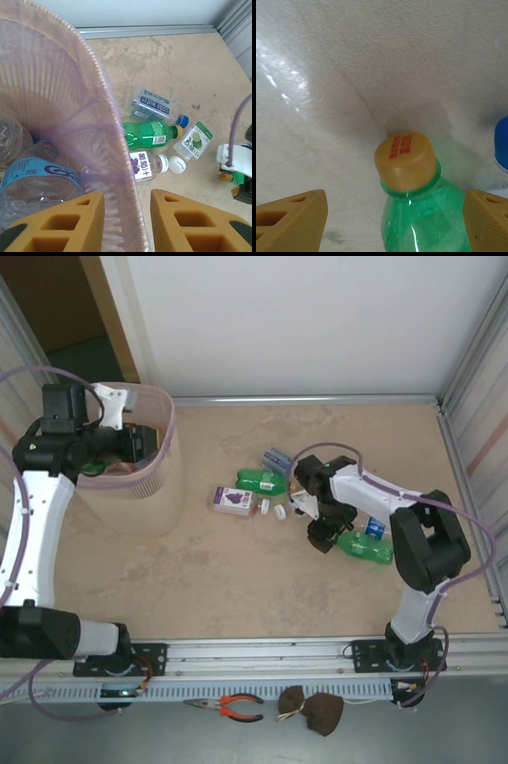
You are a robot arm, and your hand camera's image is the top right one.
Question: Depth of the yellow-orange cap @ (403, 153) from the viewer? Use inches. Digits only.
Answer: 3.8

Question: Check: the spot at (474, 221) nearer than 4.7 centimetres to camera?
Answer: No.

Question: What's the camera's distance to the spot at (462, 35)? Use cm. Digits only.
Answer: 8.9

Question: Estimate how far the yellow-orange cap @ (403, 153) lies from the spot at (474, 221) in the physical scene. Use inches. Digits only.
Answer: 1.6

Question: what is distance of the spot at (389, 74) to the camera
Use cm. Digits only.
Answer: 9.8

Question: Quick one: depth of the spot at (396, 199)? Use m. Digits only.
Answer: 0.103

